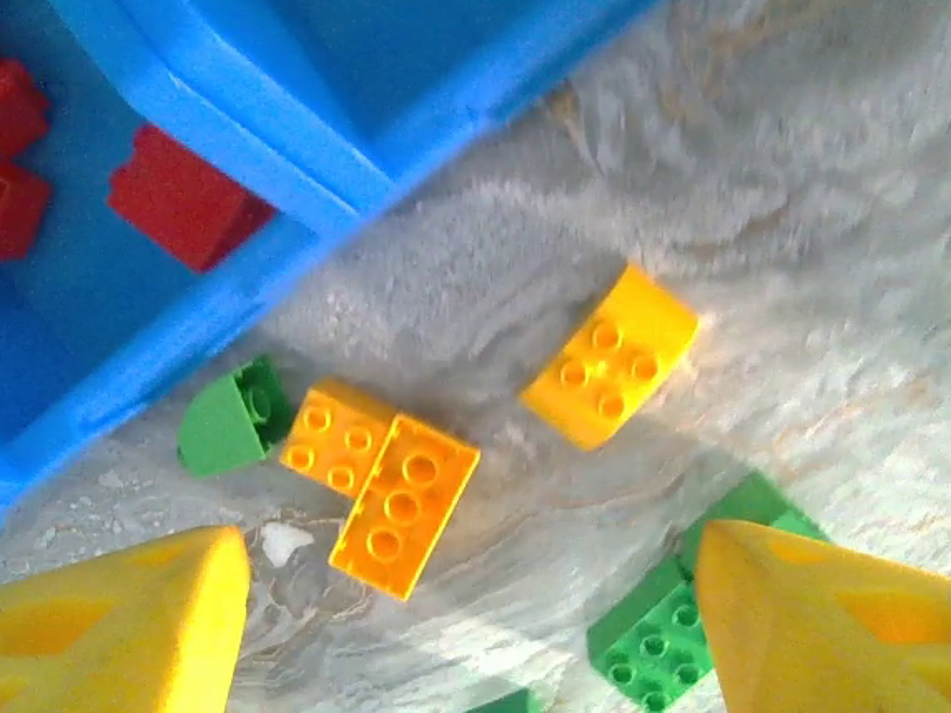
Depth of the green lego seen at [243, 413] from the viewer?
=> I'd estimate 22 cm.
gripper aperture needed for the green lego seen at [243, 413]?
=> That'd be about 4 cm.
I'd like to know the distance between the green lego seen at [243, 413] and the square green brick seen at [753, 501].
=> Just about 18 cm.
